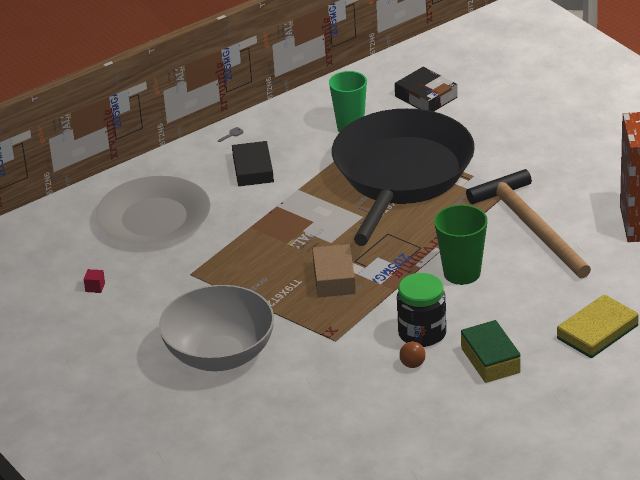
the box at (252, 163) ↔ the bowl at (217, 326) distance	0.41 meters
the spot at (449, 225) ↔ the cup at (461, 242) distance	0.07 meters
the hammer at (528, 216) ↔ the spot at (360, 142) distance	0.36 meters
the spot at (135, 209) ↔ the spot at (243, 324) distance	0.38 meters
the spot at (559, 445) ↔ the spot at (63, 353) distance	0.79 meters
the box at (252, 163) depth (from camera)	3.94 meters
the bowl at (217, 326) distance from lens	3.62 meters
